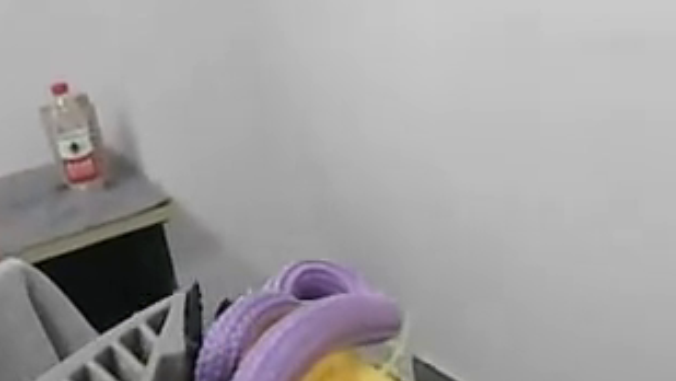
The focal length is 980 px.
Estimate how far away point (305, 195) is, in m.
1.982
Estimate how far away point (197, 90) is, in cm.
200.6
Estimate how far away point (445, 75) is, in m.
1.385
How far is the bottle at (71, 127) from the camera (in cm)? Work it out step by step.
Actual span ≈ 22.4 cm
Edges: (58, 81), (88, 184)
Span in the image = √((88 − 58)² + (184 − 81)²) = 107 px
Depth = focal length × actual span / span in the image = 980 × 22.4 / 107 = 205.2 cm
